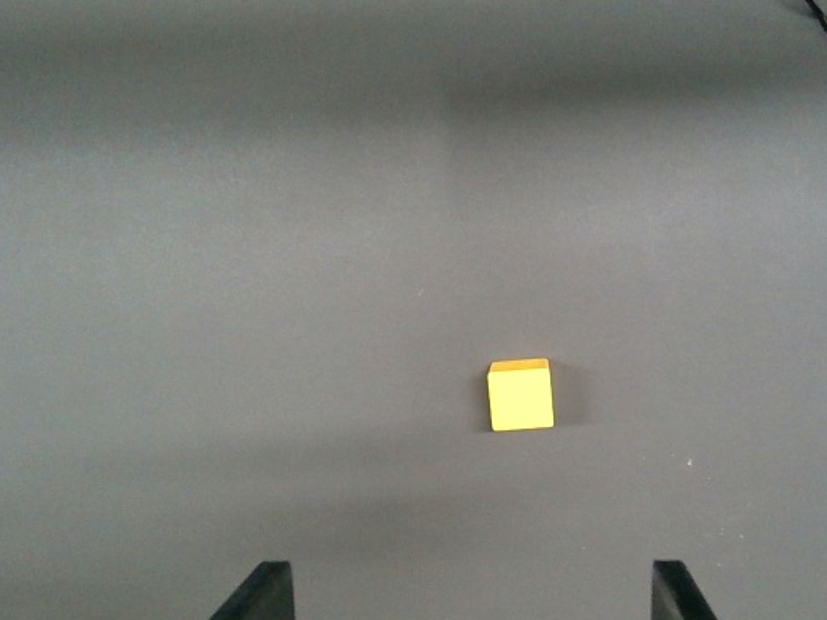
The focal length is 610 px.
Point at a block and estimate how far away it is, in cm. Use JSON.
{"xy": [519, 383], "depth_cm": 49.6}
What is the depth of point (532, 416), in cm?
50.1
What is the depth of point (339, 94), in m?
0.515
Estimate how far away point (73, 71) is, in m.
0.521
